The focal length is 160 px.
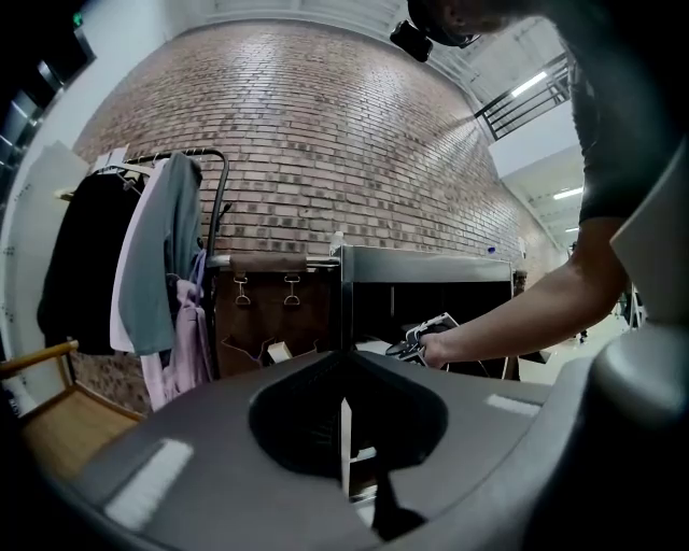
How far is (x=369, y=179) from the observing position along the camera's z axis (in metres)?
0.918

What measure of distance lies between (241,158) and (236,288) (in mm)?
822

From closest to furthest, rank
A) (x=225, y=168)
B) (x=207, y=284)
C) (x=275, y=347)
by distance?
(x=275, y=347) < (x=207, y=284) < (x=225, y=168)

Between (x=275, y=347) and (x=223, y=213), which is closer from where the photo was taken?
(x=275, y=347)

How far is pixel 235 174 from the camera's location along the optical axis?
67.4 cm

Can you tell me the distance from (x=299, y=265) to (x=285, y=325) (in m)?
0.135

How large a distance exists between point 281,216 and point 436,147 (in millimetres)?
1560

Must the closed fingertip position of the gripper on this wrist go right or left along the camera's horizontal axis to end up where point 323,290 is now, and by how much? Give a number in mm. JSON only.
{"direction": "left", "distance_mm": 56}

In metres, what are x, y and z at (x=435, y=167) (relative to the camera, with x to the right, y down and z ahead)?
(0.776, -0.911, 1.148)

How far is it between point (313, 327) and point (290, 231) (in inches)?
21.87

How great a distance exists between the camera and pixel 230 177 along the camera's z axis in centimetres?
66.6

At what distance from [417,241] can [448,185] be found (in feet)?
2.398

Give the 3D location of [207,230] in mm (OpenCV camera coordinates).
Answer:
(-659, -202, 628)

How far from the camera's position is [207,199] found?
62.7 cm

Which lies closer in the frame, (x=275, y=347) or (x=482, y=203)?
(x=275, y=347)

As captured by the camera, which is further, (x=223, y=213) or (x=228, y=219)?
(x=228, y=219)

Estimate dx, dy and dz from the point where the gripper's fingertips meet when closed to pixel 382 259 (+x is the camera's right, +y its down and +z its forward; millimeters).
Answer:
(75, -82, 243)

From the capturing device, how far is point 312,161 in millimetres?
807

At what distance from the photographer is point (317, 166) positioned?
2.672 ft

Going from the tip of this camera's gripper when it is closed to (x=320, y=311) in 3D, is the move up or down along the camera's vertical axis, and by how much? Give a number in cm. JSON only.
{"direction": "down", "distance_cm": 3.3}

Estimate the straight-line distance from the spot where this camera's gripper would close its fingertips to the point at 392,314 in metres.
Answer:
0.775

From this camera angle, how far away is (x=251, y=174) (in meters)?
0.701

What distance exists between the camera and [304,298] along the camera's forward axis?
0.341 meters

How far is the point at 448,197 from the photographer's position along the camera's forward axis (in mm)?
1161

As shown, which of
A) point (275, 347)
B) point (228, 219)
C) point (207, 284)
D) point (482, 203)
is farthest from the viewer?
point (482, 203)

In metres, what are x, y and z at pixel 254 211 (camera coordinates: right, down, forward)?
(-0.440, -0.300, 0.705)

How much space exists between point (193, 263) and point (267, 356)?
0.428m
